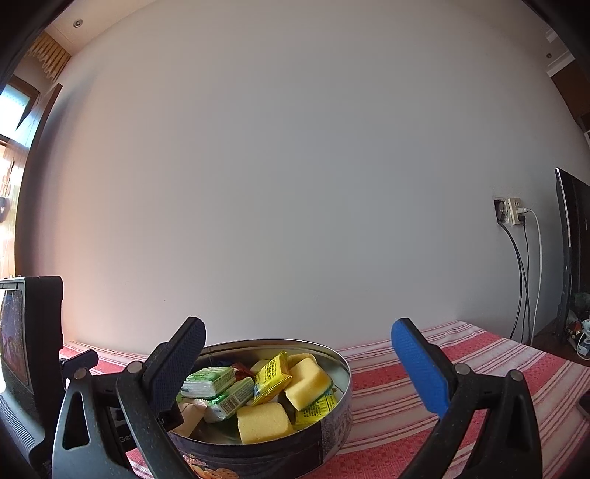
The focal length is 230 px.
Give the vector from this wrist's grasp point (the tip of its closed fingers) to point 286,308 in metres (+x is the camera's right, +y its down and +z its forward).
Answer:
(-0.020, 0.086, 0.360)

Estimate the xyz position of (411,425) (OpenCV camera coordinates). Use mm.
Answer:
(135, 201, 181)

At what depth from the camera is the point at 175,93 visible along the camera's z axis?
44.2 cm

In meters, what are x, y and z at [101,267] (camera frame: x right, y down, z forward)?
(-0.617, 0.048, 0.528)

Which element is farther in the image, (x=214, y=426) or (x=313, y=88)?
(x=313, y=88)

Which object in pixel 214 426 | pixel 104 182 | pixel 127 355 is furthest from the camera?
pixel 104 182

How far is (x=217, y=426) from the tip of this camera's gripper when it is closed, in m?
0.23

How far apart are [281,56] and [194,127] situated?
288 mm

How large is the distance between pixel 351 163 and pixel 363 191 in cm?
7.0

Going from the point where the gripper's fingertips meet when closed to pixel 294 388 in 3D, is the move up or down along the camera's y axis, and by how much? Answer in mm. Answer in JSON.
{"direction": "down", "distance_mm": 125}

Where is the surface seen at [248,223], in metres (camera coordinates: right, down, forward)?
(-0.102, -0.063, 0.494)

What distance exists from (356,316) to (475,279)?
351mm

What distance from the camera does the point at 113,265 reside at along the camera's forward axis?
0.52 m

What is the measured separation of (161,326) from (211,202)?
1.160 feet

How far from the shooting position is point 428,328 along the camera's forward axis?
0.45m

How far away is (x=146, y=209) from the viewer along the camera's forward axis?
20.07 inches

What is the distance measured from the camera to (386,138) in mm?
463

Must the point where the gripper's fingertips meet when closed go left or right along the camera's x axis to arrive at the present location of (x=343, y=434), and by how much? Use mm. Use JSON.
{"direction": "right", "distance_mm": 51}

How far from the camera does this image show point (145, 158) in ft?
1.60

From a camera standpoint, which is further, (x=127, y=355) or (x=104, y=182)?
(x=104, y=182)

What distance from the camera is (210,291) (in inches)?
19.72

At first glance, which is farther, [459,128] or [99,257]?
[99,257]

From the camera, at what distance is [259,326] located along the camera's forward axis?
1.617 ft

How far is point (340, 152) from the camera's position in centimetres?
47.4

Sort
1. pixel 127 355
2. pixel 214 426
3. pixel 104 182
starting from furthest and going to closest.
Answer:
pixel 104 182, pixel 127 355, pixel 214 426

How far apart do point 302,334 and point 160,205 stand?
478mm

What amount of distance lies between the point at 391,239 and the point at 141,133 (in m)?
0.72
